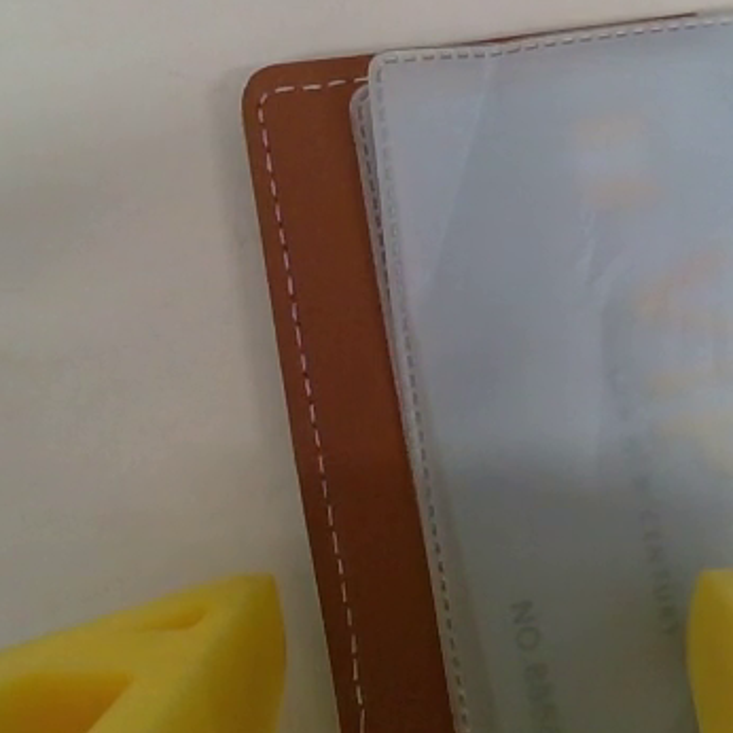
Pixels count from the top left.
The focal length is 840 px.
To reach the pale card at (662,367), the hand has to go right.
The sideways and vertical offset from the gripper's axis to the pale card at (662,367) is 2 cm right and 2 cm up.
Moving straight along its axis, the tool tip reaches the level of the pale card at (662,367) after 2 cm.
